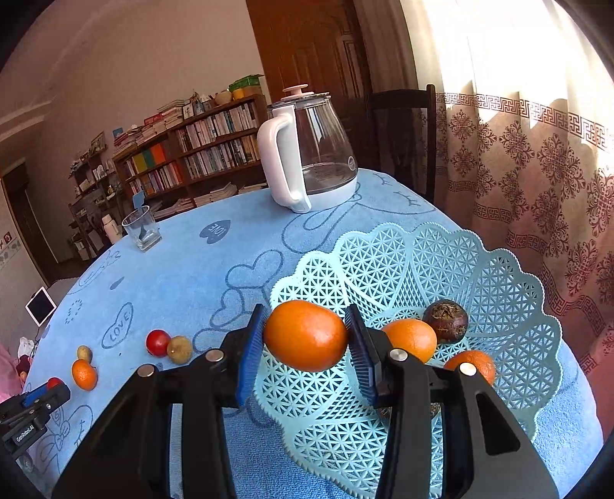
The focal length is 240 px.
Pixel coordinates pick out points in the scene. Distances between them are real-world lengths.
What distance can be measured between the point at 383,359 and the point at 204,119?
2.045 metres

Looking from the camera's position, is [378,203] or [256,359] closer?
[256,359]

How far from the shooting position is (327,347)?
9.7 cm

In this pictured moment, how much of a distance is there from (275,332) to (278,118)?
0.293 metres

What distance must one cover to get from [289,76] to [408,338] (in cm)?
199.2

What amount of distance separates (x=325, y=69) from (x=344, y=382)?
200.9 centimetres

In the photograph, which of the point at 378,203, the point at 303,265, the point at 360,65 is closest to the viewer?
the point at 303,265

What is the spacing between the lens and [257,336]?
0.095m

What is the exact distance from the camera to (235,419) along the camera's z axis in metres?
0.142

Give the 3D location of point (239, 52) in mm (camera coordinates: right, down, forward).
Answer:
(-539, -1591, 1358)

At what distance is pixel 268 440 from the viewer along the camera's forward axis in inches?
4.94

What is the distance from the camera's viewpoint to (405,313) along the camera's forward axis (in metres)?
0.193

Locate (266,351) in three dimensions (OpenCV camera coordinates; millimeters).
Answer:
(-26, 65, 139)

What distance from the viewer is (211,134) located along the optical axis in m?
1.649

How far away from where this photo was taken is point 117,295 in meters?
0.298

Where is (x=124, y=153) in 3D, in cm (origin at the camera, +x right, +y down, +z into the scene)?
(-175.8, -93.7, 163.5)

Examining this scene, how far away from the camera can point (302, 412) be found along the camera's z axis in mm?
117

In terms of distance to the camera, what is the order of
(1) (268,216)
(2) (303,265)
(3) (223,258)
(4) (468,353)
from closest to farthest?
(4) (468,353), (2) (303,265), (3) (223,258), (1) (268,216)

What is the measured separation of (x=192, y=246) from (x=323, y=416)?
0.347 metres

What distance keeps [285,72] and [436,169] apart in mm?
1380

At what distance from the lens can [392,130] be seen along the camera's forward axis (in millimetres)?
1057

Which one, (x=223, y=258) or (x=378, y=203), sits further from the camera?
(x=378, y=203)

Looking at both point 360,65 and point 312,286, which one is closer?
point 312,286
